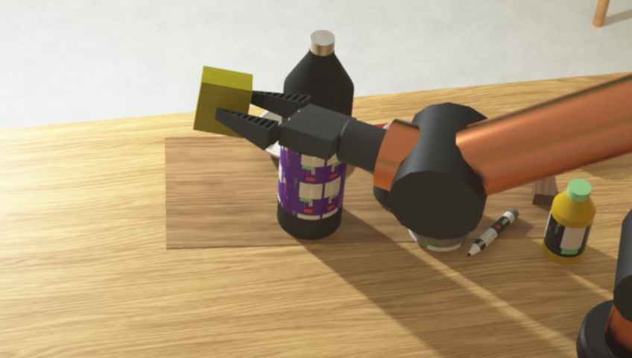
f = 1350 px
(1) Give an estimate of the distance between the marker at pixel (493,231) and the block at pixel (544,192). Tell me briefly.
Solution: Best guess: 0.11 metres.
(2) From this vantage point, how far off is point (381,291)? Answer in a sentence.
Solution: Point (381,291) sits about 1.74 metres away.
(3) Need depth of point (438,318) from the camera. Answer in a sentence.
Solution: The depth is 1.72 metres.
